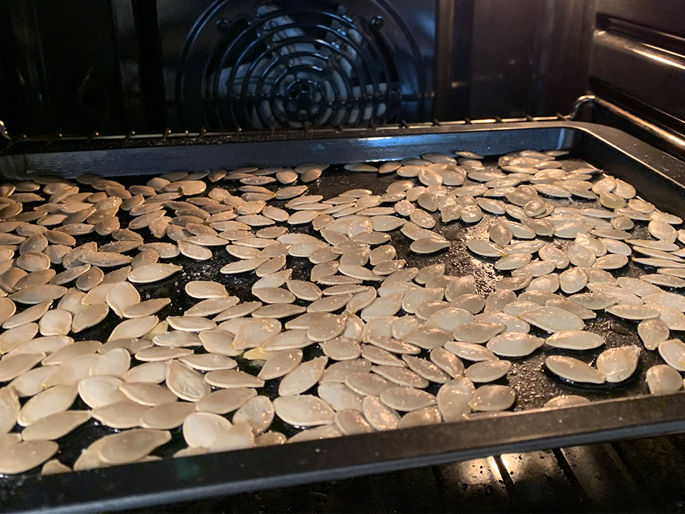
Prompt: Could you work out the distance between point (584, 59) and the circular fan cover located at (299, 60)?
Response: 9.0 inches.

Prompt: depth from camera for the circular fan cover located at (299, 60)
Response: 29.5 inches.

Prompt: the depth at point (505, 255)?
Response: 23.6 inches.

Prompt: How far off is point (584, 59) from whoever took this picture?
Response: 30.5 inches.

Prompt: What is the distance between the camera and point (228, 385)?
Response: 19.8 inches.

